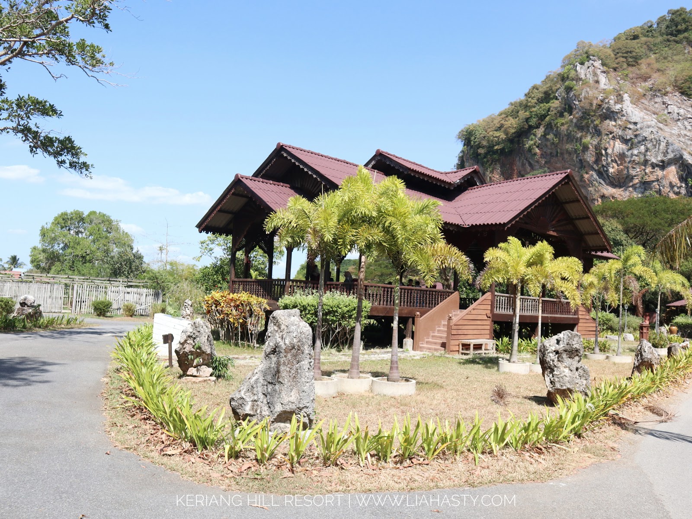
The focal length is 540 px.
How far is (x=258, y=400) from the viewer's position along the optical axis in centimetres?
666

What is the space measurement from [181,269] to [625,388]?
3924 centimetres

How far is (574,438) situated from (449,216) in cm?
1327

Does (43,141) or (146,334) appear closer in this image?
(146,334)

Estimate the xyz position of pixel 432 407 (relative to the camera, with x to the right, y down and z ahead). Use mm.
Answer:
(1463, 2512, 9164)

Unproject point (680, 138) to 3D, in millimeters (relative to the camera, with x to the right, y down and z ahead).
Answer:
(39940, -14414, 64438)

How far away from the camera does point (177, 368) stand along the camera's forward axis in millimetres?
12008

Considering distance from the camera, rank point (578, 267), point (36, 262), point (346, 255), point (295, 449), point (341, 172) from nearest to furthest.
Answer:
point (295, 449), point (346, 255), point (578, 267), point (341, 172), point (36, 262)

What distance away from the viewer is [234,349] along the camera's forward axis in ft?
51.7

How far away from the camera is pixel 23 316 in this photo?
18.7 metres

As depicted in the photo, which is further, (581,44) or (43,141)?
(581,44)

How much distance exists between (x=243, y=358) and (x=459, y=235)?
10.2 m

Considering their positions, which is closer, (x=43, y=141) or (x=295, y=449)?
(x=295, y=449)

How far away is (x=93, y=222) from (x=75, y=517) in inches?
2825

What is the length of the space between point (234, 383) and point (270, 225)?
3359 mm

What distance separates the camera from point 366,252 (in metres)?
10.9

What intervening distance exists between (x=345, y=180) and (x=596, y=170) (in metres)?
64.1

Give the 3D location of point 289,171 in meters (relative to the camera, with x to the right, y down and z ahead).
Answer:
(-2.31, -3.64, 22.27)

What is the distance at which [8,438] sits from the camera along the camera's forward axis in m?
6.29

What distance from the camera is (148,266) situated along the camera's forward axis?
1921 inches

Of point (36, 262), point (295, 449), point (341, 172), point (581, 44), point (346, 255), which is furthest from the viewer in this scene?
point (581, 44)

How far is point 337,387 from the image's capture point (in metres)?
10.3

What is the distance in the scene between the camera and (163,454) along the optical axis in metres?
6.05
